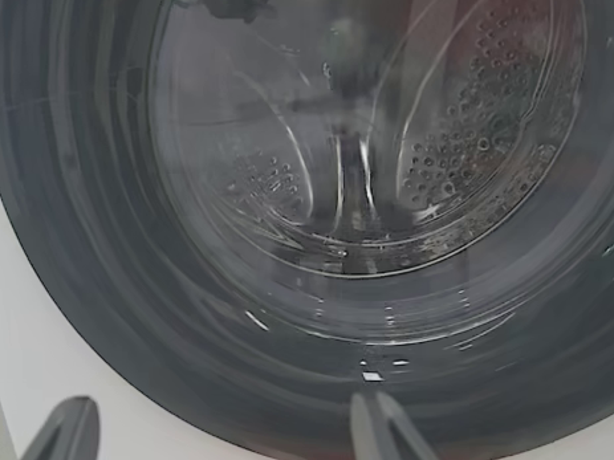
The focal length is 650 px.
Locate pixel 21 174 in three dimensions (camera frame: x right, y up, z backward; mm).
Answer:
(-163, 32, -363)

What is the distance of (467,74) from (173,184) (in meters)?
0.191

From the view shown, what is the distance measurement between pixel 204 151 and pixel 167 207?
1.71 inches

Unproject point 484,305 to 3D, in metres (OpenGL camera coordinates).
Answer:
(0.114, -0.051, -0.445)

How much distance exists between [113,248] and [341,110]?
0.169 metres

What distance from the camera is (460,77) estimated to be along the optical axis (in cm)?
42.5

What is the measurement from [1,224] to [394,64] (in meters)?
0.266

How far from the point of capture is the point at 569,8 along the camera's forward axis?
1.305 ft

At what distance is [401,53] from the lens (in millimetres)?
419

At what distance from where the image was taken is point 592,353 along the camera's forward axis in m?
0.408

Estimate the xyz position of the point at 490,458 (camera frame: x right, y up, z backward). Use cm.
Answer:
(11.8, -14.9, -43.4)

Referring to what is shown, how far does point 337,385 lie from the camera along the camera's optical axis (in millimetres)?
426

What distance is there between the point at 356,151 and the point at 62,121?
0.614ft

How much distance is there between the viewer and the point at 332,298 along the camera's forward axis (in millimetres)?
465

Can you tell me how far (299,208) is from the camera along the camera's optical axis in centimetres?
45.6

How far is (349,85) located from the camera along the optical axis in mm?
427

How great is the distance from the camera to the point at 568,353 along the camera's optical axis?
410 mm

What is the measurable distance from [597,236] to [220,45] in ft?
0.828
